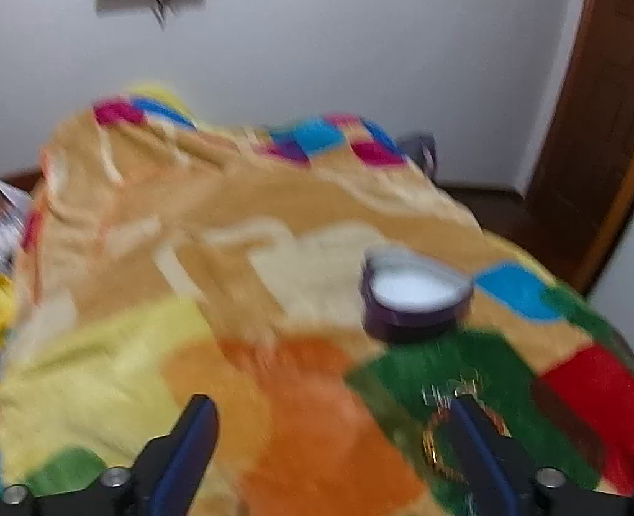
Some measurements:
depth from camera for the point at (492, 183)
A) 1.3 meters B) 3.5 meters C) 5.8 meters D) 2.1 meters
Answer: D
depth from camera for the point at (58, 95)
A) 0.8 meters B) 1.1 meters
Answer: B
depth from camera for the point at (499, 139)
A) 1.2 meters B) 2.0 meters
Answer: B
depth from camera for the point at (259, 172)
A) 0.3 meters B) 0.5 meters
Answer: B
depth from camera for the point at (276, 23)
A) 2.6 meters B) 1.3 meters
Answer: B
